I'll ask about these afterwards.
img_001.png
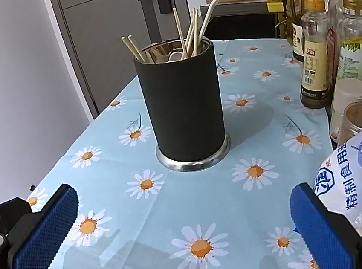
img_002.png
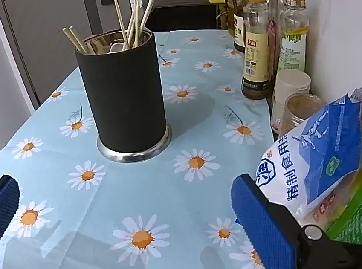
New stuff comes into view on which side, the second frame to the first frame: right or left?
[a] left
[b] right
a
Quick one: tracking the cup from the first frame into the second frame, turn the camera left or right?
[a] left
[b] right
a
